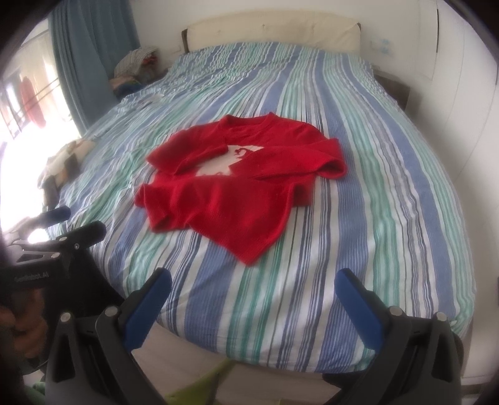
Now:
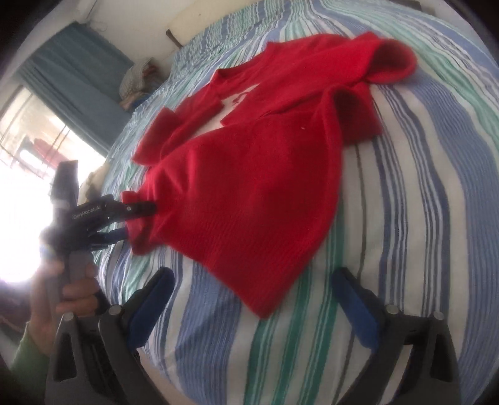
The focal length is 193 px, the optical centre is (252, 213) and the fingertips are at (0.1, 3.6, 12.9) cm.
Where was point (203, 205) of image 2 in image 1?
[221, 215]
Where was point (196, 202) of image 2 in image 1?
[217, 213]
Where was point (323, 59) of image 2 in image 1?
[299, 153]
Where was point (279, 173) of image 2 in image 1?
[262, 212]
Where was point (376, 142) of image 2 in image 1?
[307, 208]
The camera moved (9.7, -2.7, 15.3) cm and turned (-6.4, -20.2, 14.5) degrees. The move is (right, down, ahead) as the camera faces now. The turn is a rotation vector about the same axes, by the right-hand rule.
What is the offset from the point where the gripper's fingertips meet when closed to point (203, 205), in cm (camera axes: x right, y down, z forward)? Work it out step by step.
In image 1: (221, 215)
Lens distortion: small
Corrected for the turn = (221, 215) rotated by (6.4, 20.2, -14.5) degrees = (288, 192)
Shift in x = 288 - 203 = 85 px
Pixels from centre = 288 - 252 = 36 px
Depth = (focal length × move right - pixels from centre × move ahead) / shift = (193 × 9.7 - 36 × 15.3) / 85 = (1872.1 - 550.8) / 85 = 1321.3 / 85 = 15.5 cm
Right of the camera = (x - centre x) × depth / focal length = (203 - 252) × 15.5 / 193 = -3.9 cm
Down from the camera = (y - centre y) × depth / focal length = (205 - 213) × 15.5 / 193 = -0.6 cm
Offset = (right, down, depth) - fingertips = (-3.9, -0.6, 15.5) - (0.1, 3.6, 12.9) = (-4.0, -4.2, 2.6) cm
If I closed now, would that point be between the fingertips? no
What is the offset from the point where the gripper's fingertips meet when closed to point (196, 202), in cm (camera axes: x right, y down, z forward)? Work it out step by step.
In image 1: (217, 213)
Lens distortion: small
Corrected for the turn = (217, 213) rotated by (6.4, 20.2, -14.5) degrees = (283, 192)
Shift in x = 283 - 196 = 87 px
Pixels from centre = 283 - 252 = 31 px
Depth = (focal length × move right - pixels from centre × move ahead) / shift = (193 × 9.7 - 31 × 15.3) / 87 = (1872.1 - 474.3) / 87 = 1397.8 / 87 = 16.1 cm
Right of the camera = (x - centre x) × depth / focal length = (196 - 252) × 16.1 / 193 = -4.7 cm
Down from the camera = (y - centre y) × depth / focal length = (202 - 213) × 16.1 / 193 = -0.9 cm
Offset = (right, down, depth) - fingertips = (-4.7, -0.9, 16.1) - (0.1, 3.6, 12.9) = (-4.8, -4.5, 3.2) cm
If I closed now, would that point be between the fingertips? no
